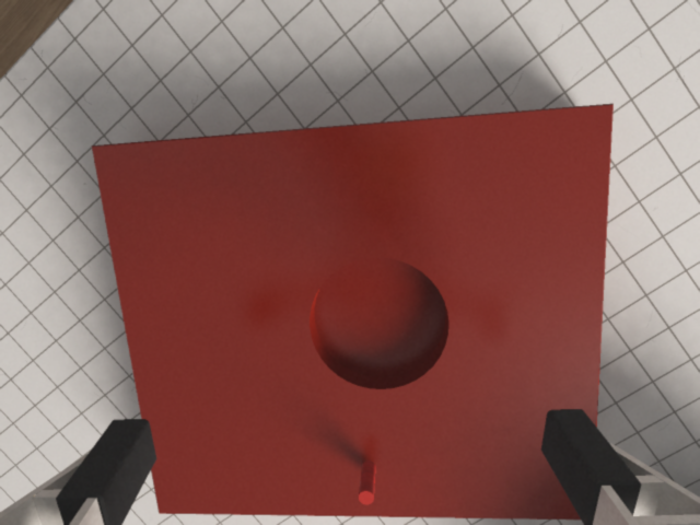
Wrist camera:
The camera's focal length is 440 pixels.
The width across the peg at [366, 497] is 0.5 centimeters.
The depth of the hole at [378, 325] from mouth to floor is 1.0 centimeters.
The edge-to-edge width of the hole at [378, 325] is 4.8 centimeters.
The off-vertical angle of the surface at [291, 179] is 90°.
